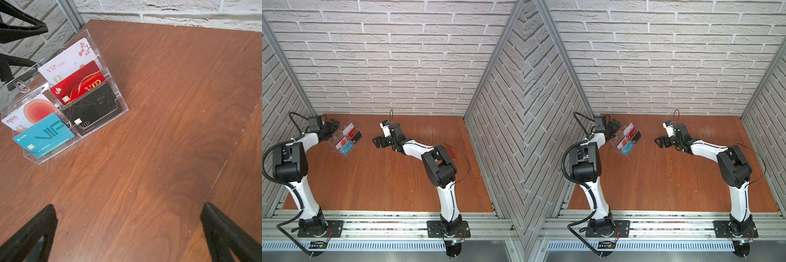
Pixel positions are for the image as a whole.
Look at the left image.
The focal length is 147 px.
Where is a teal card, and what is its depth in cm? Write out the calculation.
Position in the image: (45, 133)
Opposite edges: (25, 149), (65, 123)
Span in the image = √((65 - 25)² + (149 - 123)²) = 48 px
Physical span ≈ 8.5 cm
Depth = focal length · physical span / span in the image = 147 · 8.5 / 48 = 26.0 cm
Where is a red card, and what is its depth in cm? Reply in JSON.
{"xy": [77, 83], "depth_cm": 24.5}
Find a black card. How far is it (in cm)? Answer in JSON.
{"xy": [90, 106], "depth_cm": 24.8}
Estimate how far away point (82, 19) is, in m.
0.534
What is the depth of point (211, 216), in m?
0.086
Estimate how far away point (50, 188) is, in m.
0.248
